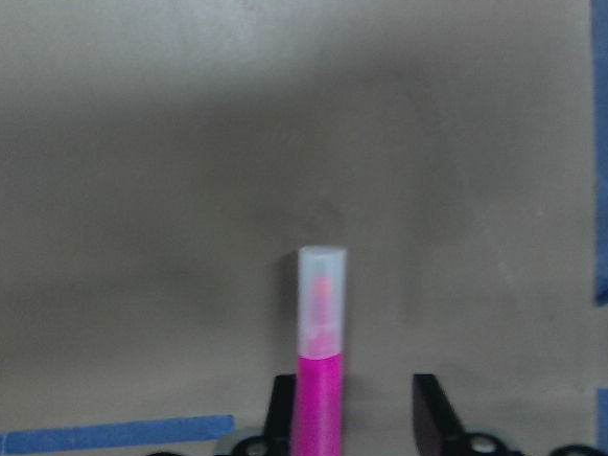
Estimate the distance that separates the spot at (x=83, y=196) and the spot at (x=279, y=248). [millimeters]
I get 73 mm.
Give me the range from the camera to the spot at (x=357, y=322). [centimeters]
17.4 cm from the camera.
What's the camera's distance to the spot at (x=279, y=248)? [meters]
Around 0.172 m.
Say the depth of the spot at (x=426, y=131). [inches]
I'd estimate 6.3 in.
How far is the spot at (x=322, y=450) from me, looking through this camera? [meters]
0.169 m from the camera.
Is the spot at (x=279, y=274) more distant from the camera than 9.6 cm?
yes
